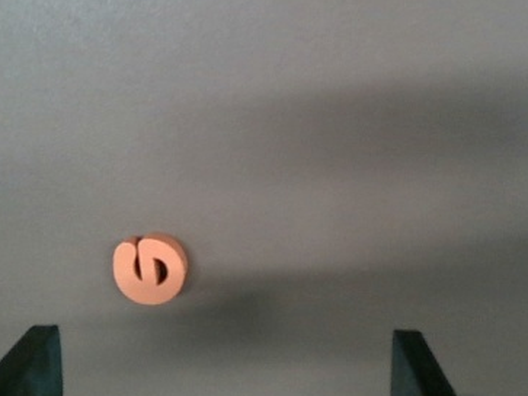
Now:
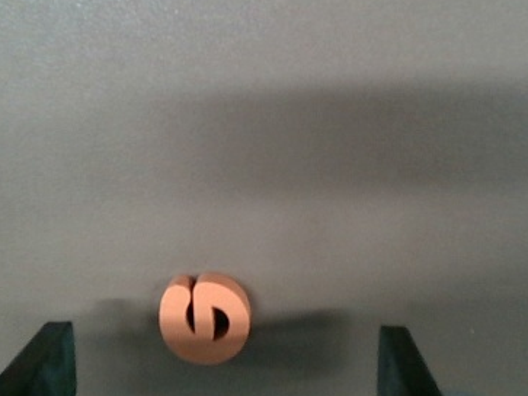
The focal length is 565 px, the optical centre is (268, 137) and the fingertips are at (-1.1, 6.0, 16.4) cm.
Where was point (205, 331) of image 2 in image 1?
[150, 278]
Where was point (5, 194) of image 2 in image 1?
out of view
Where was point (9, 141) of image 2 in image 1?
out of view
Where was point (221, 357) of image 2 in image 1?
[165, 297]
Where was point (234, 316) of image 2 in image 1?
[172, 265]
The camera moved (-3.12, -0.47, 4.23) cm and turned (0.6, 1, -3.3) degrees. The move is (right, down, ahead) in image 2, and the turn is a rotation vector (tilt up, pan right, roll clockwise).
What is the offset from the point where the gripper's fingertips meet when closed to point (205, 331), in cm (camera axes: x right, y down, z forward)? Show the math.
In image 1: (150, 278)
Lens distortion: small
Corrected for the turn = (150, 278) rotated by (-0.6, -1, 3.3) degrees = (131, 278)
Disparity in x = 131 - 205 = -74 px
Pixels from centre = 131 - 268 = -137 px
Depth = (focal length × move right - pixels from centre × move ahead) / disparity = (565 × (-3.12) - (-137) × 4.23) / (-74) = (-1762.8 - (-579.51)) / (-74) = -1183.29 / (-74) = 16.0 cm
Right of the camera = (x - centre x) × depth / focal length = (205 - 268) × 16.0 / 565 = -1.8 cm
Down from the camera = (y - centre y) × depth / focal length = (331 - 137) × 16.0 / 565 = 5.5 cm
Offset = (right, down, depth) - fingertips = (-1.8, 5.5, 16.0) - (-1.1, 6.0, 16.4) = (-0.7, -0.5, -0.4) cm
Would closing now pinch that exact spot? yes
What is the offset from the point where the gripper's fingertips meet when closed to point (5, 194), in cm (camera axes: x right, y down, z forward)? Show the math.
In image 1: out of view, so can't triangulate
Depth ≈ 16.3 cm
Right of the camera = (x - centre x) × depth / focal length = (5 - 268) × 16.3 / 565 = -7.6 cm
Down from the camera = (y - centre y) × depth / focal length = (194 - 137) × 16.3 / 565 = 1.6 cm
Offset = (right, down, depth) - fingertips = (-7.6, 1.6, 16.3) - (-1.1, 6.0, 16.4) = (-6.5, -4.4, -0.1) cm
Would closing now pinch that exact spot? no
